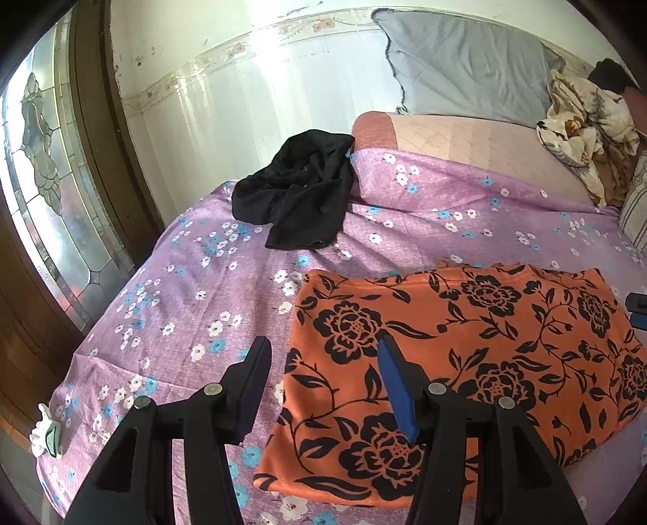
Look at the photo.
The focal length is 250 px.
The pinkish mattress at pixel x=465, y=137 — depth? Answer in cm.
42.6 centimetres

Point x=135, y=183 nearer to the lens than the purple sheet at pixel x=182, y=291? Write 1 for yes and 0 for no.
0

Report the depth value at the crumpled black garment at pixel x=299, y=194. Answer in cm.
44.1 centimetres

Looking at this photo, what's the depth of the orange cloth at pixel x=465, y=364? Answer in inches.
7.3 inches

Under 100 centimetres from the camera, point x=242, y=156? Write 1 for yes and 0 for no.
1

